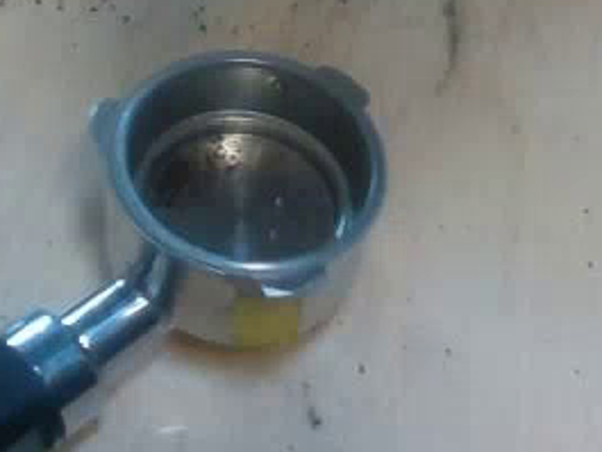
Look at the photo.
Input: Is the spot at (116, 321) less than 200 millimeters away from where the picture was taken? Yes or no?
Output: No.
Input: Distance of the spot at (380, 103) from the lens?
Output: 35.6 centimeters.
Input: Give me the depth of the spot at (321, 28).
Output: 36.6 centimeters.
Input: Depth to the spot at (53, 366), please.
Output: 28.6 centimeters.
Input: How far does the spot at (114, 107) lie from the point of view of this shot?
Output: 30.0 centimeters.
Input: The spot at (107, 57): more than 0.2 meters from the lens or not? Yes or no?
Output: Yes.
